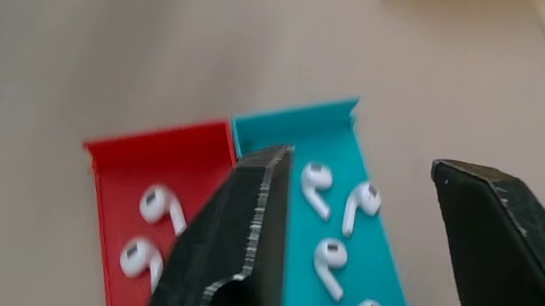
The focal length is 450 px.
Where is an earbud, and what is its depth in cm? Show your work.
Position in the image: (366, 196)
Edge pixels: (342, 220), (376, 191)
Apparent size = √((376 − 342)² + (220 − 191)²) = 45 px
Actual size ≈ 2.4 cm
Depth = focal length × actual size ÷ apparent size = 450 × 2.4 ÷ 45 = 24.0 cm
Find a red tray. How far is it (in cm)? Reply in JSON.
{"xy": [191, 158], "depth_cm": 24.0}
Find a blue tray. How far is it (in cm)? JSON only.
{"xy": [320, 134], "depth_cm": 26.2}
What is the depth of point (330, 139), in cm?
26.2
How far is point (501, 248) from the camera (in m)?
0.071
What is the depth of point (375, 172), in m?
0.261
